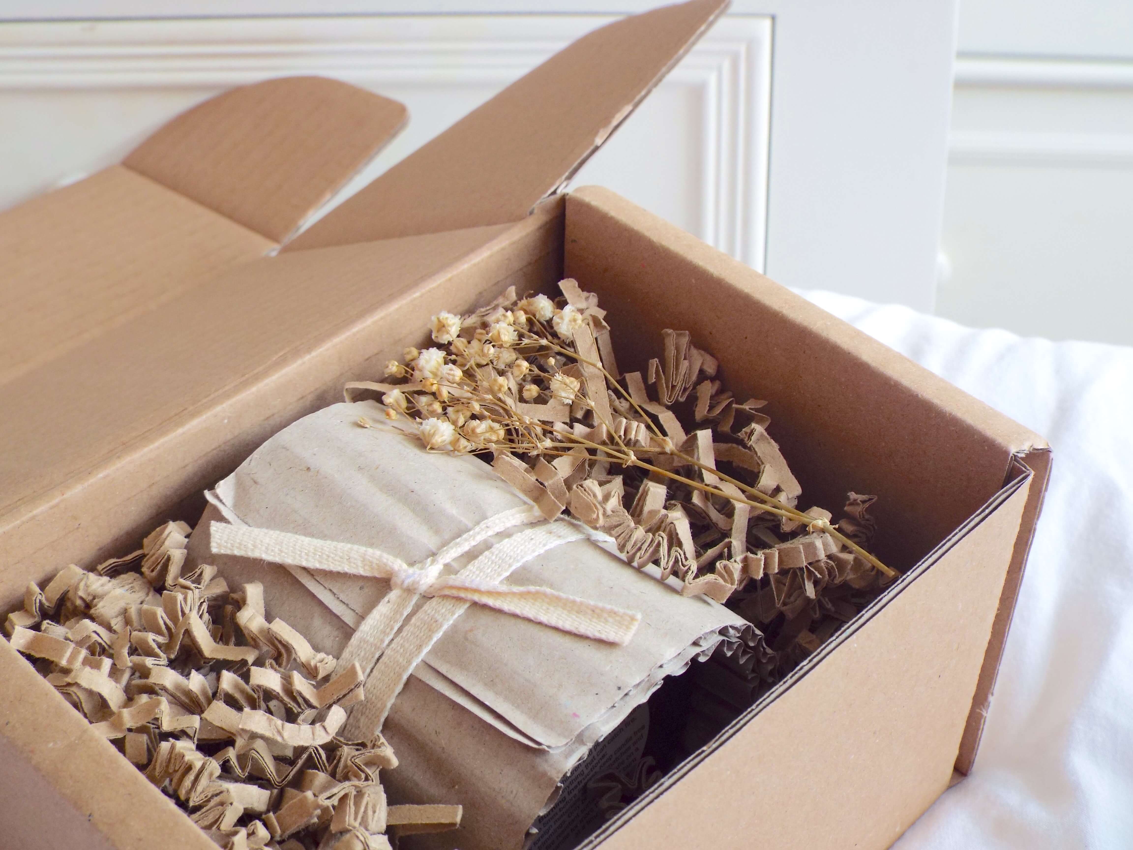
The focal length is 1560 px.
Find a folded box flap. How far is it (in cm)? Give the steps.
Pixel: (270, 150)
Edge pixels: (122, 163), (406, 118)
Apparent size = √((406 − 122)² + (163 − 118)²) = 288 px
Real size ≈ 10.1 cm
Depth = focal length × real size ÷ apparent size = 1560 × 10.1 ÷ 288 = 54.7 cm
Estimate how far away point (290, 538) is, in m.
0.392
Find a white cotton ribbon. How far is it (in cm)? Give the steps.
Pixel: (444, 594)
Edge pixels: (213, 550), (638, 614)
Apparent size = √((638 − 213)² + (614 − 550)²) = 430 px
Real size ≈ 10.3 cm
Depth = focal length × real size ÷ apparent size = 1560 × 10.3 ÷ 430 = 37.4 cm
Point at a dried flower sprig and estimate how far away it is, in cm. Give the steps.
Pixel: (632, 452)
Edge pixels: (433, 339), (877, 584)
Apparent size = √((877 − 433)² + (584 − 339)²) = 507 px
Real size ≈ 13.8 cm
Depth = focal length × real size ÷ apparent size = 1560 × 13.8 ÷ 507 = 42.5 cm
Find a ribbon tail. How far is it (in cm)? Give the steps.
Pixel: (552, 610)
Edge pixels: (439, 587), (636, 628)
Apparent size = √((636 − 439)² + (628 − 587)²) = 201 px
Real size ≈ 4.7 cm
Depth = focal length × real size ÷ apparent size = 1560 × 4.7 ÷ 201 = 36.5 cm
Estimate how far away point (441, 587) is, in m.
0.372
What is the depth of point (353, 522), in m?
0.392
